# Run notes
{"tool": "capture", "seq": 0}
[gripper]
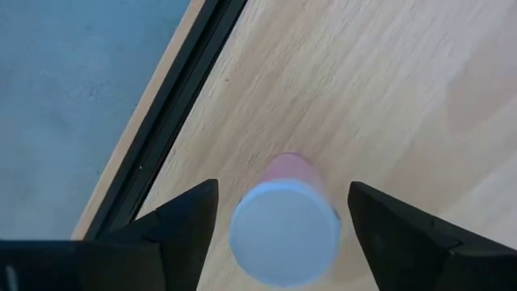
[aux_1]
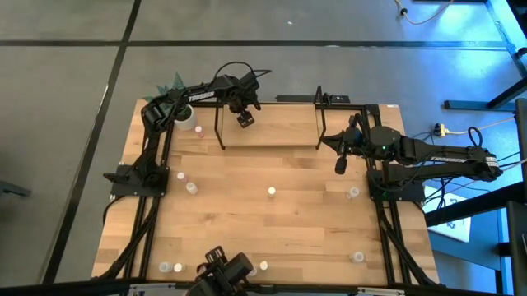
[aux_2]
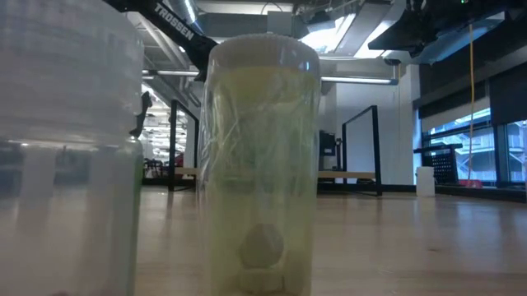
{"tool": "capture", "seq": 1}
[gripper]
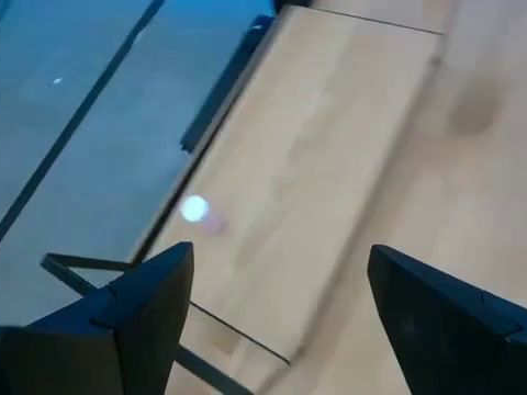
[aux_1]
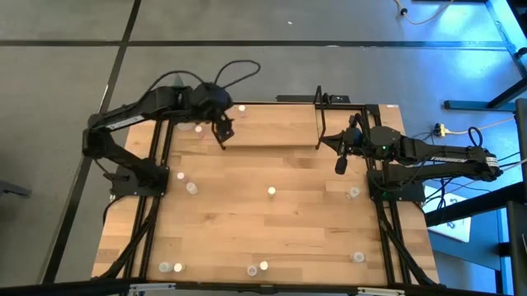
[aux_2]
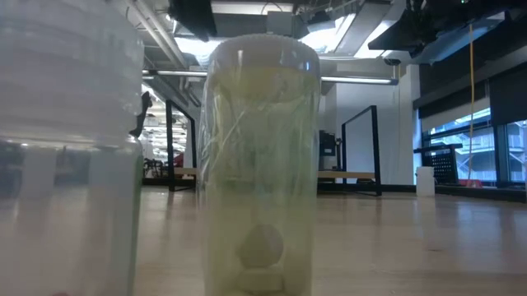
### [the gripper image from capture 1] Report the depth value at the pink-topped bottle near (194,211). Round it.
35 cm

